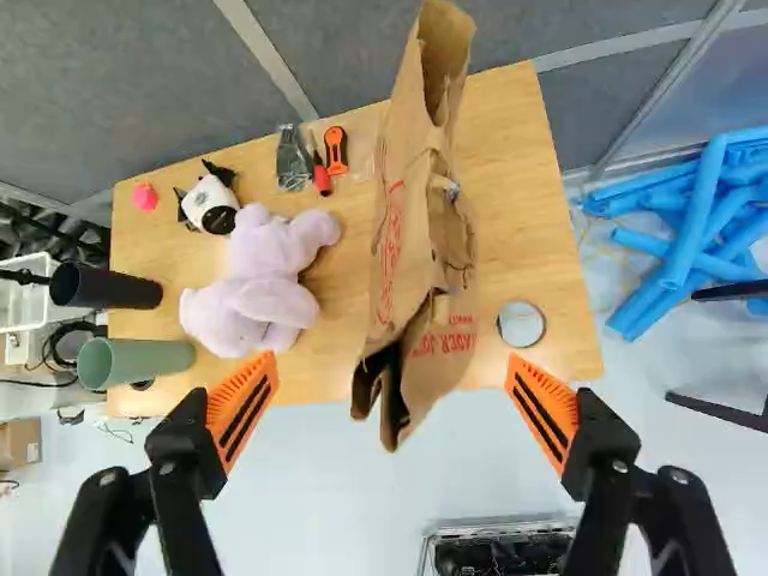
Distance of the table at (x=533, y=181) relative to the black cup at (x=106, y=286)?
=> 834 millimeters
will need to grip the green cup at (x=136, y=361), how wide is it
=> 79 millimeters
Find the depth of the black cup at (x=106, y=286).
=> 547 millimeters
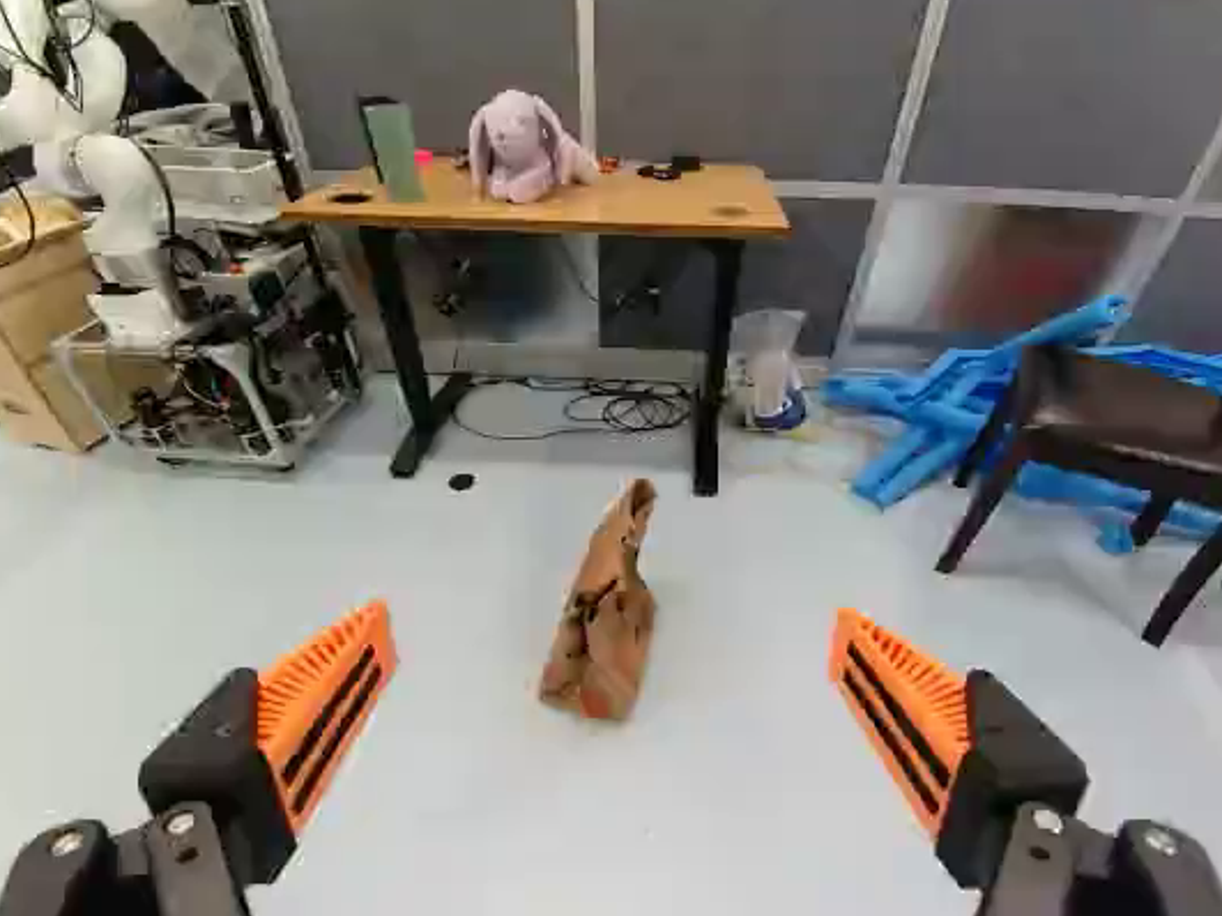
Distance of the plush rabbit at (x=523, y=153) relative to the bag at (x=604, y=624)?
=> 976 millimeters
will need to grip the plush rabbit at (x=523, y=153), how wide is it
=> 210 millimeters
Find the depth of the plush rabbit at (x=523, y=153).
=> 1145 millimeters
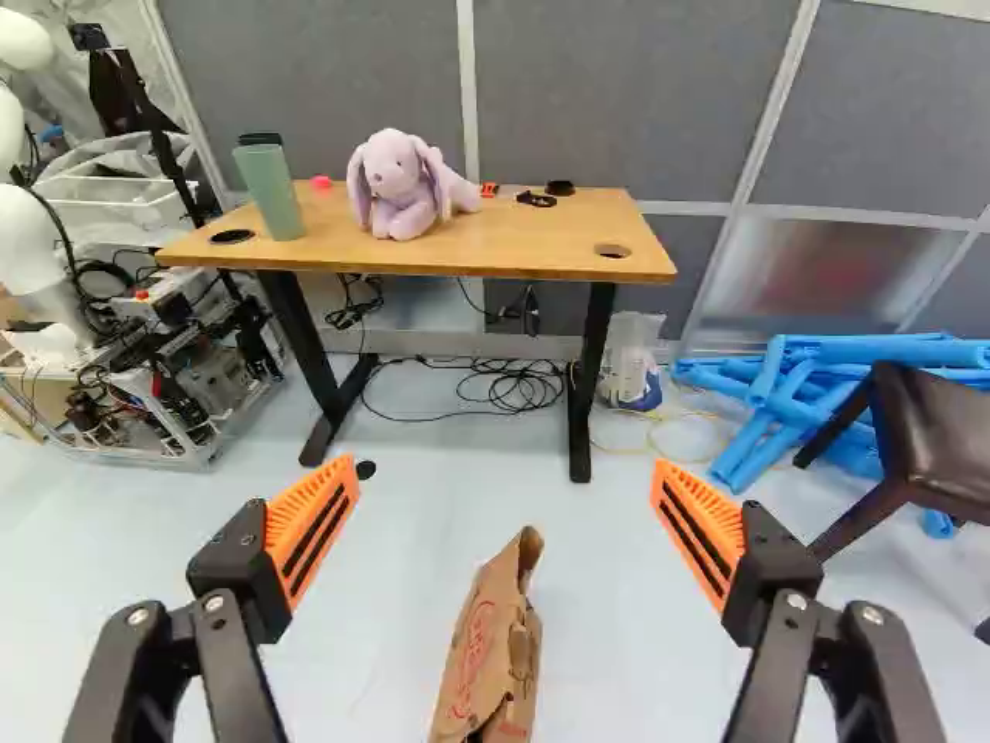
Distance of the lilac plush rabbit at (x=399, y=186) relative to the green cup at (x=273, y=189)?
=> 249 millimeters
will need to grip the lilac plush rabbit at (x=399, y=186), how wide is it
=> 213 millimeters
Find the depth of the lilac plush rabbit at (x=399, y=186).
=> 742 millimeters
